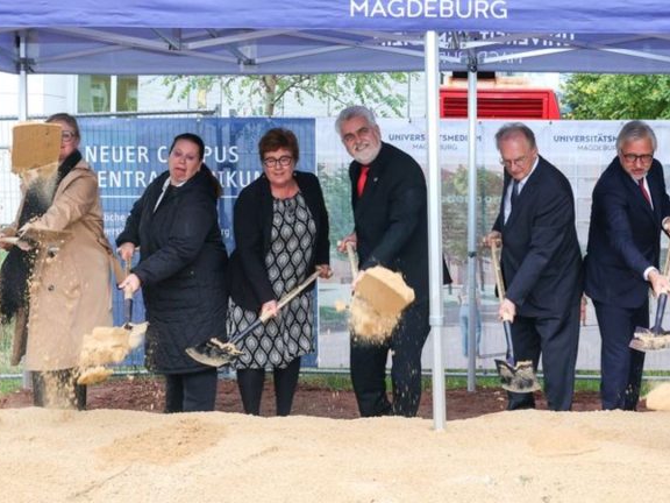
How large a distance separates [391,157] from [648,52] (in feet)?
8.45

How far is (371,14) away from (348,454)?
5.45 ft

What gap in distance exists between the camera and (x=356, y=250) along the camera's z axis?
19.7ft

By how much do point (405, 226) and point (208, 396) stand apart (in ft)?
4.19

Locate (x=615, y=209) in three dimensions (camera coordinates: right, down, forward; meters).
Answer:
(1.37, -0.21, 5.55)

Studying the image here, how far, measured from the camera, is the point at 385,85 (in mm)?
13331

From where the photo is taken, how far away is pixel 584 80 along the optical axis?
882 inches

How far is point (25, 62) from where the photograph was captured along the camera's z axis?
7174mm

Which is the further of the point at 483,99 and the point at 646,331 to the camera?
the point at 483,99

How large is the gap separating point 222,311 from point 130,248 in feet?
2.20

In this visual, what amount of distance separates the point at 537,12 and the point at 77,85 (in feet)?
60.2

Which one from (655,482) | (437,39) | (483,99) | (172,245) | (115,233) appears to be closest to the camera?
(655,482)

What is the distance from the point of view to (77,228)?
5341 mm

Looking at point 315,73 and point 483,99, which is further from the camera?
point 483,99

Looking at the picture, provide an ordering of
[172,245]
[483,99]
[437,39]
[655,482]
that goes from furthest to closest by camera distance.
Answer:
1. [483,99]
2. [172,245]
3. [437,39]
4. [655,482]

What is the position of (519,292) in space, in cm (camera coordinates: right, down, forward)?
(85, 19, 522)

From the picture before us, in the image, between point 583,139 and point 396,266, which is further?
point 583,139

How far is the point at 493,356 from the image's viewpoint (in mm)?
7830

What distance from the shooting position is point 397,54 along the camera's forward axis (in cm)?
740

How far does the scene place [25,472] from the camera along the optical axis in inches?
161

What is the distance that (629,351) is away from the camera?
571 centimetres

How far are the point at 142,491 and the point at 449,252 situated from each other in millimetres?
4313

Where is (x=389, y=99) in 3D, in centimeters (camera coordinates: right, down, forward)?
(67, -187, 1401)
